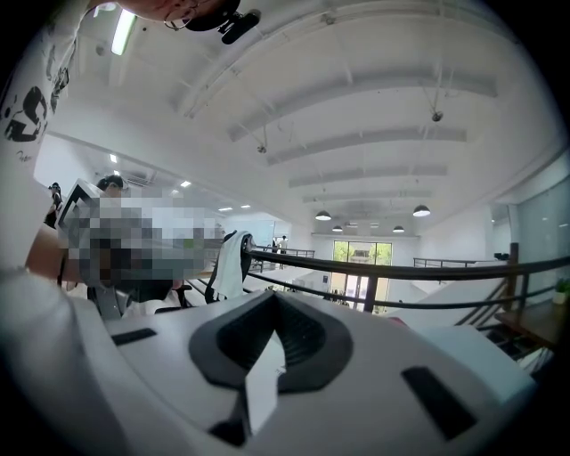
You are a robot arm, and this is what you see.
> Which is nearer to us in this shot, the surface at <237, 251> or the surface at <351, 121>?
The surface at <237, 251>.
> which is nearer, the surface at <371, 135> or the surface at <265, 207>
The surface at <371, 135>.
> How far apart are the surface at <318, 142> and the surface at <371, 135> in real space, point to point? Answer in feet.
4.3 ft.
